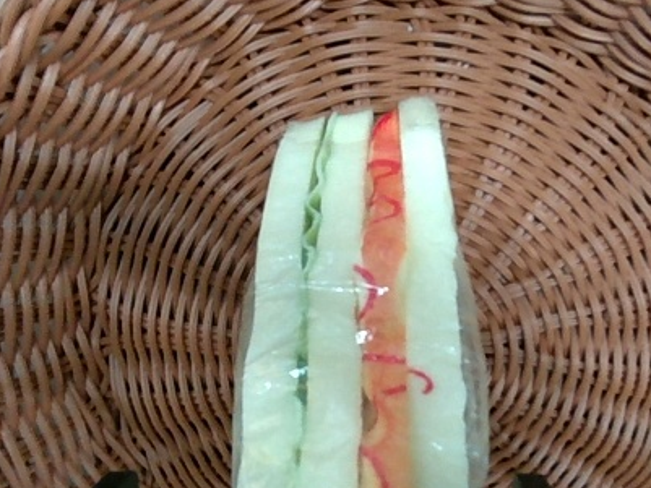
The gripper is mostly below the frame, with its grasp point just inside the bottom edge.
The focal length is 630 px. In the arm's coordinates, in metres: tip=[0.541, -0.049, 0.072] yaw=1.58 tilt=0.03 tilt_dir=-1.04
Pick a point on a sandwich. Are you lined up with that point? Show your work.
Sandwich: pixel (359, 453)
Where the gripper would land: (331, 483)
Error right in the image ≈ 0.009 m
Error up in the image ≈ 0.024 m
Image right, in the arm's axes = (cos(yaw), sin(yaw)) = (cos(1.58), sin(1.58)) = (-0.009, 1.000)
Image up, in the arm's axes = (-sin(yaw), cos(yaw)) = (-1.000, -0.009)
Move = error right * image right + error up * image up = 0.009 * (-0.009, 1.000) + 0.024 * (-1.000, -0.009) = (-0.024, 0.009) m
New position = tip + move = (0.541, -0.049) + (-0.024, 0.009) = (0.517, -0.040) m
Length of the move = sqrt((-0.024)^2 + 0.009^2) = 0.026 m
Lined up (within 0.02 m)? 0.026 >= 0.02, so no
